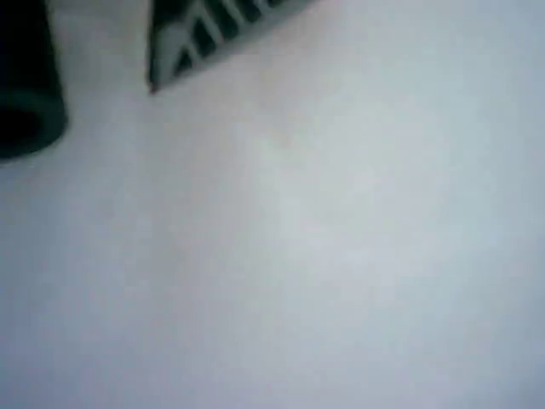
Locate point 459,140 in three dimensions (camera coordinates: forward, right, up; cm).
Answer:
(15.3, 7.5, 2.3)

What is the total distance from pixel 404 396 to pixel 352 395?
2.4 cm

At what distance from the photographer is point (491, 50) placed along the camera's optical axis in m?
0.145

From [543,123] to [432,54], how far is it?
55 mm

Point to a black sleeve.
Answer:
[25,95]

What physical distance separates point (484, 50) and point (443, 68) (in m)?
0.017

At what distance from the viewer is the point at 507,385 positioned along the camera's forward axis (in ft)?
0.603

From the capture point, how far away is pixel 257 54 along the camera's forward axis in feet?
0.452

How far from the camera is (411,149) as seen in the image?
152mm

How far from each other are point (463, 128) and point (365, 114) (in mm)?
40

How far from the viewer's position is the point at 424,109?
0.148 meters

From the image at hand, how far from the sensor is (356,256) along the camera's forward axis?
161 millimetres

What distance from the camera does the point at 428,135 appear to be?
0.151m

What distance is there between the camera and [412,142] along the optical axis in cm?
15.1

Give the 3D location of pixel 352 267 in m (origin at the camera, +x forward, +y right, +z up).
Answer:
(0.162, 0.036, -0.029)
